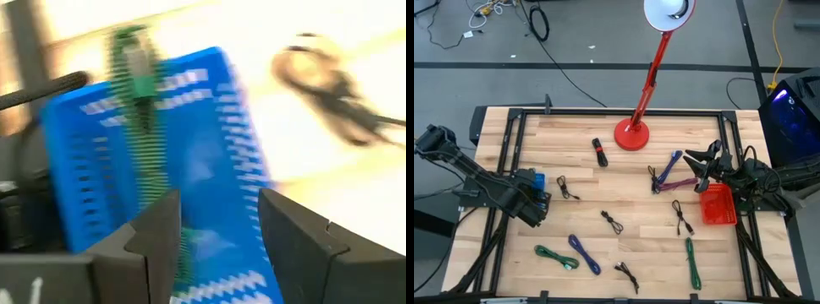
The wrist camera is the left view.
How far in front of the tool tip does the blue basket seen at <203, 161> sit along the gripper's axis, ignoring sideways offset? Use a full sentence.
The approach-axis offset between the TCP and the blue basket seen at <203, 161> is 9.4 centimeters.
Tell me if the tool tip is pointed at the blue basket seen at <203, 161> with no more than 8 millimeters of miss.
No
